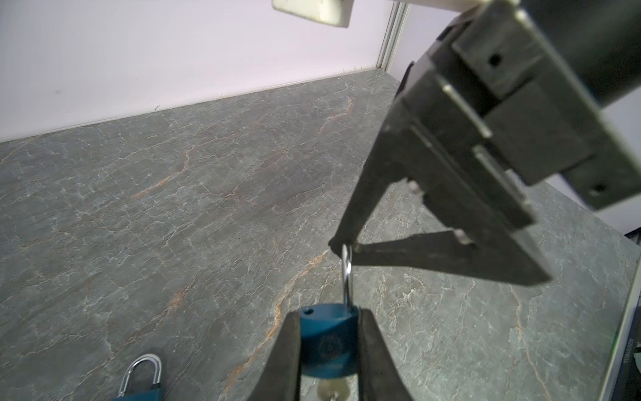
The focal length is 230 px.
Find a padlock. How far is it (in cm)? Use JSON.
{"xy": [328, 320], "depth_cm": 8.9}
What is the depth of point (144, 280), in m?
0.26
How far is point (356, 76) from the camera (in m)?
0.67
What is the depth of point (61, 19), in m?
0.33
